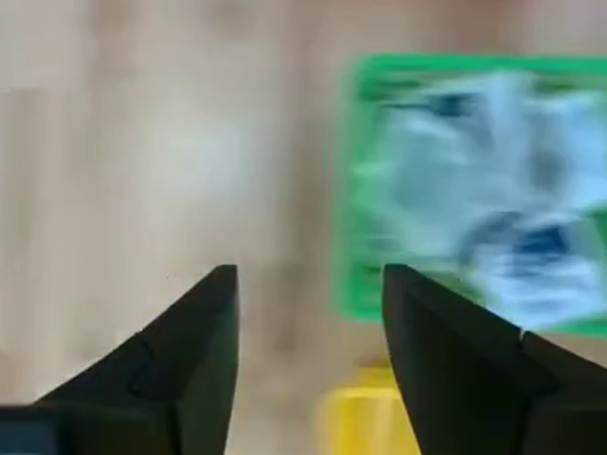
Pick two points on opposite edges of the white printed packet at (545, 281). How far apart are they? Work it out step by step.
True span ≈ 4.5 cm
Edges: (526, 223), (560, 325)
Span in the image = √((560 - 526)² + (325 - 223)²) = 108 px
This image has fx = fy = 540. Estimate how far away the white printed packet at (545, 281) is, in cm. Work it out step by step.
Distance from the camera = focal length × true span / span in the image = 540 × 4.5 / 108 = 22.5 cm
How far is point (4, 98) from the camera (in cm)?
30.0
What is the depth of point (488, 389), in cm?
6.7
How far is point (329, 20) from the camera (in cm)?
27.8
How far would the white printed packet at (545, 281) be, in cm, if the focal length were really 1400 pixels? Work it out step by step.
Distance from the camera = focal length × true span / span in the image = 1400 × 4.5 / 108 = 58.3 cm
